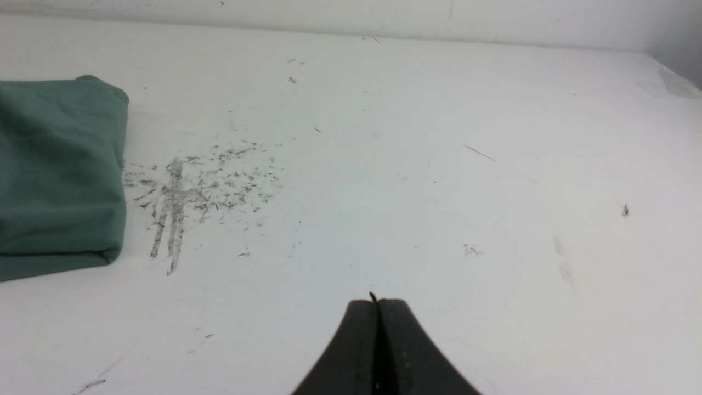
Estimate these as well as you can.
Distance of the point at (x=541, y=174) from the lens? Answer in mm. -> 462 millimetres
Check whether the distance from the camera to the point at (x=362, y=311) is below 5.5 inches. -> yes
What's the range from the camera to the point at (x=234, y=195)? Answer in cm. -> 40.2 centimetres
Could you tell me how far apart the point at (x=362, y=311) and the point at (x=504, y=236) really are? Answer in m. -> 0.296 metres
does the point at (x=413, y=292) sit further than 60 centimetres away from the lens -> no
